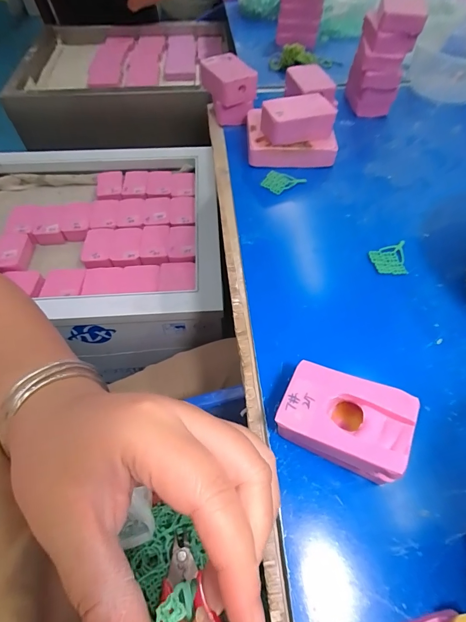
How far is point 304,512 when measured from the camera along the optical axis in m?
0.19

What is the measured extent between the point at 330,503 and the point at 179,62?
1017mm

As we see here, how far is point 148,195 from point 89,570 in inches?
23.60

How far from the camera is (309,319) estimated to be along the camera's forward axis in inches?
10.34

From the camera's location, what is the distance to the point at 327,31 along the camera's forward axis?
576 mm

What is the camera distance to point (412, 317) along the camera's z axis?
26.4 cm

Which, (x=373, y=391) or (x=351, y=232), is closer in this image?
(x=373, y=391)

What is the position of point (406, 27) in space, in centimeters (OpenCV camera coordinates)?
(18.2, -29.7, 34.3)

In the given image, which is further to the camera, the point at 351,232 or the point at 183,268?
the point at 183,268

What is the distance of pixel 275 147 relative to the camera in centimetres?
35.4

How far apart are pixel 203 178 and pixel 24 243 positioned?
1.094ft

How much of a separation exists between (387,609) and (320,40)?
75.4cm

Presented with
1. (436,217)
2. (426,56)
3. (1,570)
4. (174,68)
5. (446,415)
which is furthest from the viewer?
(174,68)

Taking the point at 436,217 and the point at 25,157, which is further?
the point at 25,157

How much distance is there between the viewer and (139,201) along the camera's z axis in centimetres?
60.4

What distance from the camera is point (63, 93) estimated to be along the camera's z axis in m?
0.67

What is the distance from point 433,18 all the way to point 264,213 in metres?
0.43

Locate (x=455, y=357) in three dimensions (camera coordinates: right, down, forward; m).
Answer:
(0.166, 0.035, 0.244)

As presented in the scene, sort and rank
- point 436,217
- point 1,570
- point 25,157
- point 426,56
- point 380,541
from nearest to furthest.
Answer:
point 1,570, point 380,541, point 436,217, point 426,56, point 25,157

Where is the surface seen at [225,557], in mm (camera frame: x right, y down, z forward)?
(-2, 76, 101)

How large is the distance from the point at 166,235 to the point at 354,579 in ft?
1.65

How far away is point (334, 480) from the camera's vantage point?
0.20 metres

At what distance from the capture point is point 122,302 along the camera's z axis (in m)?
0.47
